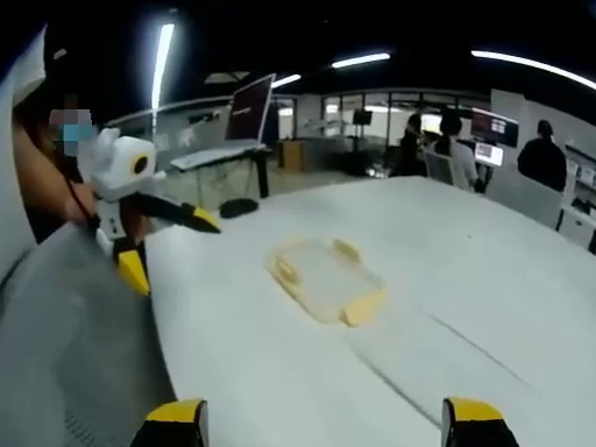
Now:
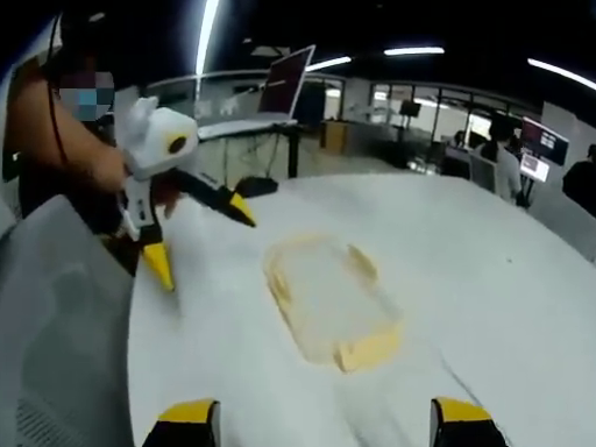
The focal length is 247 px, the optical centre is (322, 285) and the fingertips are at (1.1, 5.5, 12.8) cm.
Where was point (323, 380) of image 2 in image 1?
[335, 334]
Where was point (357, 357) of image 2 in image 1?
[357, 315]
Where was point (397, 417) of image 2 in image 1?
[401, 353]
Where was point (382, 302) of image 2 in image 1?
[368, 276]
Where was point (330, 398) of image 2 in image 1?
[342, 346]
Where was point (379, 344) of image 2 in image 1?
[372, 304]
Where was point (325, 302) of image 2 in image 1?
[323, 282]
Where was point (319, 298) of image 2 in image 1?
[318, 280]
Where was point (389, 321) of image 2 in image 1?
[376, 289]
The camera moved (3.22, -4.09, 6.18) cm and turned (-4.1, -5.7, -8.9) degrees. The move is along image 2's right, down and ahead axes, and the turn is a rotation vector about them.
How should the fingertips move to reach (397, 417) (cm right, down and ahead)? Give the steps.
Match in image 1: (401, 353)
Lens distortion: too large to triangulate
Depth ≈ 16.8 cm
Right of the camera ≈ 5.9 cm
Down from the camera ≈ 10.4 cm
From the fingertips = (right, down, depth) − fingertips = (5.9, 10.4, 16.8) − (1.1, 5.5, 12.8) = (4.8, 4.9, 4.0) cm
Between the fingers? no
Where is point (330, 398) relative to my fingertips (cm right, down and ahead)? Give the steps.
Match in image 1: (342, 346)
Lens distortion: too large to triangulate
Depth ≈ 18.0 cm
Right of the camera ≈ 0.6 cm
Down from the camera ≈ 9.0 cm
From the fingertips = (right, down, depth) − fingertips = (0.6, 9.0, 18.0) − (1.1, 5.5, 12.8) = (-0.5, 3.5, 5.2) cm
Between the fingers? no
